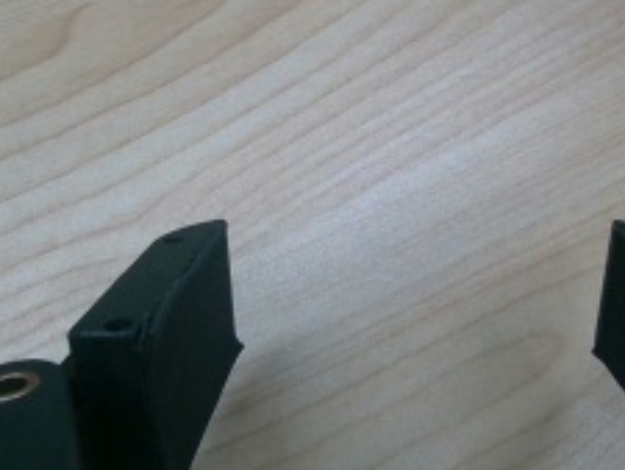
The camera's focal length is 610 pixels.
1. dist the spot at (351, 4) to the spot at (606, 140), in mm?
Straight line: 74 mm.
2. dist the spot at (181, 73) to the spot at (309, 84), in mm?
Straight line: 31 mm.
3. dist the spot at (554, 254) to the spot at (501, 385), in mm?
Straight line: 31 mm.
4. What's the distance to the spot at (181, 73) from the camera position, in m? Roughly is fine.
0.15 m or so.
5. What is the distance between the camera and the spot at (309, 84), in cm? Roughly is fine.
It's 15 cm away.
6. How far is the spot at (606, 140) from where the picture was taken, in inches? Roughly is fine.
5 in.
